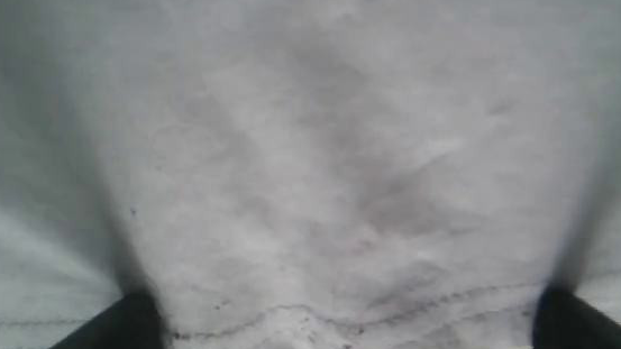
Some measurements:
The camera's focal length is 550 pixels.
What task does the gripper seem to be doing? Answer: It seems to be handling a piece of cloth, perhaps to grasp or fold it, though the exact task isn't clear.
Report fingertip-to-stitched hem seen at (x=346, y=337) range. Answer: Looks like 0.2 centimetres.
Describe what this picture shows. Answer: A close-up, slightly blurry view of wrinkled pale grey or white fabric with a line of stitching running across it near the bottom, and two dark gripper tips at the lower corners.
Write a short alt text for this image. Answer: Wrinkled pale fabric with a stitched seam, seen up close between two dark gripper tips.
